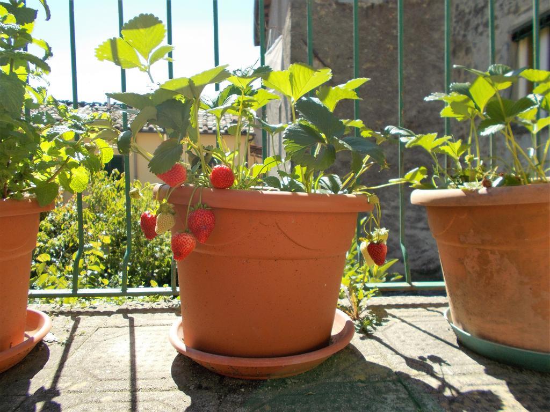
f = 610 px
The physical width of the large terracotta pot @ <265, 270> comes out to 29.8 cm.
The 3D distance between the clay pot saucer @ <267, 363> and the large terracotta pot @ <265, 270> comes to 12.3 cm.
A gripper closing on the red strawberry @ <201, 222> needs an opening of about 3.5 cm.
